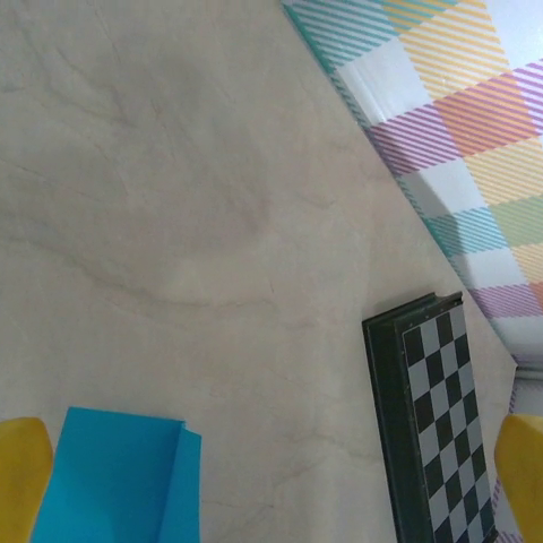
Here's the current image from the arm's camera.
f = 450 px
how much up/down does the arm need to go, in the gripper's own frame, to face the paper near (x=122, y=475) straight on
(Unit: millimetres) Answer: 196 millimeters down
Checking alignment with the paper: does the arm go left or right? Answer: left
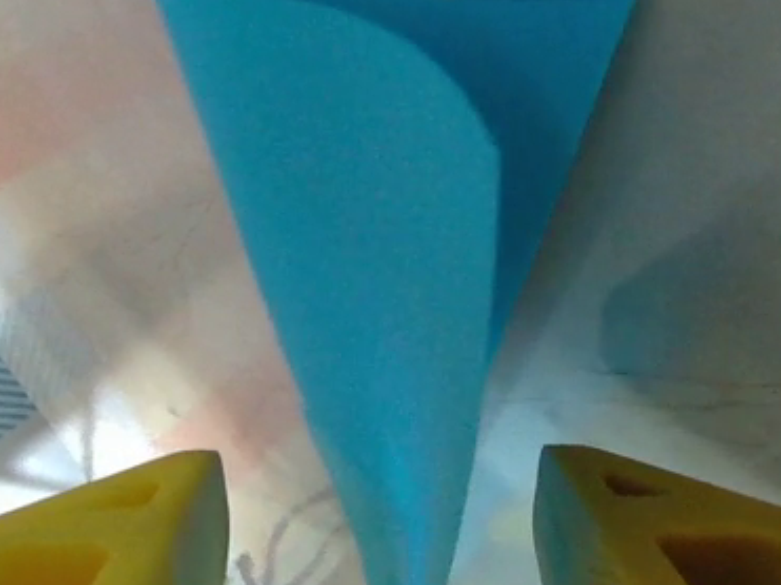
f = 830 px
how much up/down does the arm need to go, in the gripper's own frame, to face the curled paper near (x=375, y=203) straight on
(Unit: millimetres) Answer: 24 millimeters up
